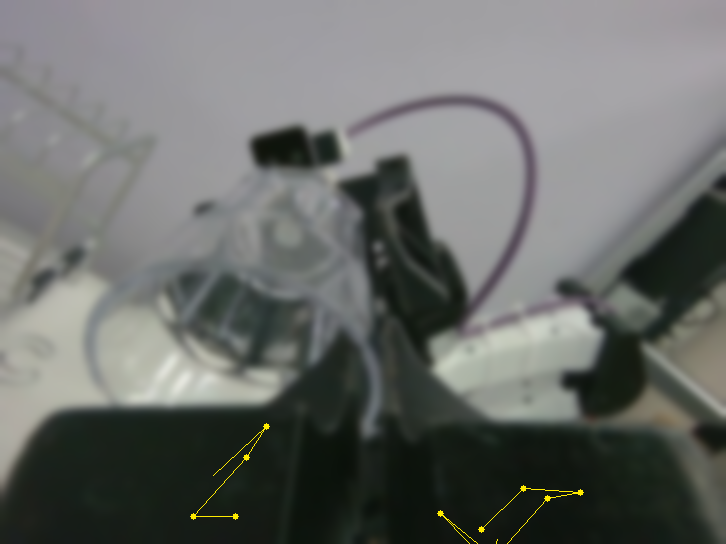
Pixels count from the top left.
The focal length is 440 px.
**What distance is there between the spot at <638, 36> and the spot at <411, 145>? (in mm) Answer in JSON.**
{"value_mm": 348}

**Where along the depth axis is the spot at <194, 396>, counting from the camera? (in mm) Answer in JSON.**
{"value_mm": 150}

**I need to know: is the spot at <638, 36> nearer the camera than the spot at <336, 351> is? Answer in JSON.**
{"value": false}

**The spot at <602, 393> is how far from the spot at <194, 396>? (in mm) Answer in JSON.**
{"value_mm": 401}

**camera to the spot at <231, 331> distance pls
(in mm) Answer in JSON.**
{"value_mm": 171}

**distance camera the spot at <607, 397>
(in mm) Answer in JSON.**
{"value_mm": 427}

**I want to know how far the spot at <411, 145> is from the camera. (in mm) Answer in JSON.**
{"value_mm": 643}

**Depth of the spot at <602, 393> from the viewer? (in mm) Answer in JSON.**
{"value_mm": 422}

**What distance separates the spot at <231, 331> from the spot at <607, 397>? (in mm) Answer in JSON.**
{"value_mm": 395}

